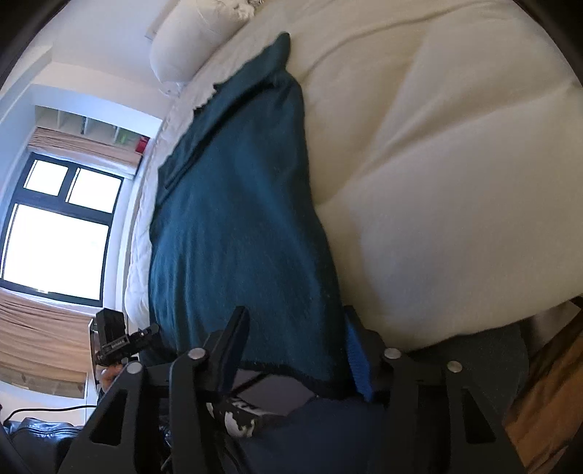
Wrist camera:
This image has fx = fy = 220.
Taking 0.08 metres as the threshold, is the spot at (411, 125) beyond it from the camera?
yes
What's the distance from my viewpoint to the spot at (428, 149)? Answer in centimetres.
roughly 9.7 centimetres
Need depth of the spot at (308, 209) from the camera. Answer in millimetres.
roughly 154 millimetres
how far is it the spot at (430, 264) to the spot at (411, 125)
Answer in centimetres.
roughly 8.5 centimetres
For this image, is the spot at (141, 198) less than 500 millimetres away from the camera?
no
